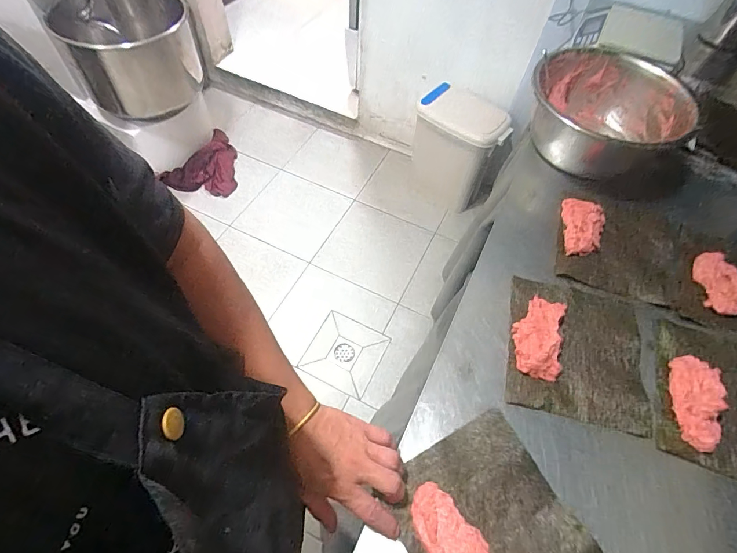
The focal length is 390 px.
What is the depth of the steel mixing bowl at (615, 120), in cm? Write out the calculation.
Edge pixels: (532, 115), (700, 115)
Real span: about 32.5 cm
Span in pixels = 700 - 532 = 168 px
Distance = focal length * real span / span in pixels = 390 * 32.5 / 168 = 75.4 cm
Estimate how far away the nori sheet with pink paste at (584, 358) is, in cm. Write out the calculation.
Edge pixels: (514, 277), (650, 437)
Real span: about 29.2 cm
Span in pixels = sqrt((650 - 514)^2 + (437 - 277)^2) = 210 px
Distance = focal length * real span / span in pixels = 390 * 29.2 / 210 = 54.2 cm
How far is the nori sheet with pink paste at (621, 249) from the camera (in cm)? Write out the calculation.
Edge pixels: (560, 232), (676, 262)
Real span: about 19.9 cm
Span in pixels = sqrt((676 - 560)^2 + (262 - 232)^2) = 120 px
Distance = focal length * real span / span in pixels = 390 * 19.9 / 120 = 64.7 cm
